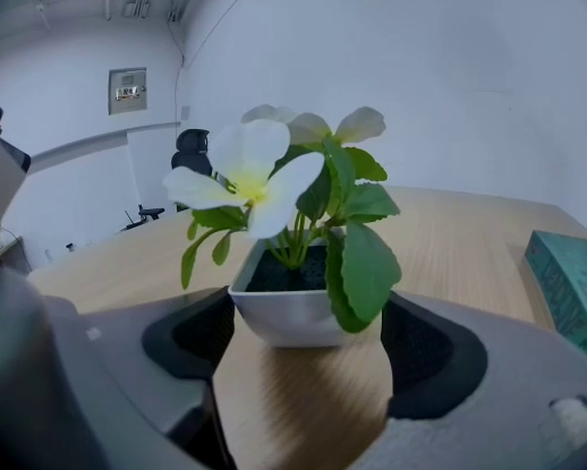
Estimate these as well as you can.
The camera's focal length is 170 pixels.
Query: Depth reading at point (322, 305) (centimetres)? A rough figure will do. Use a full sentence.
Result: Seen from the camera, point (322, 305) lies at a depth of 7 cm.
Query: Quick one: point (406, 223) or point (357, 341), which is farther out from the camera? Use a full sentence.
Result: In terms of distance to the camera, between point (357, 341) and point (406, 223) the larger belongs to point (406, 223).
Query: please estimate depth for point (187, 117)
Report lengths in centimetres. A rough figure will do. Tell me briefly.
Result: Point (187, 117) is at a depth of 155 cm.
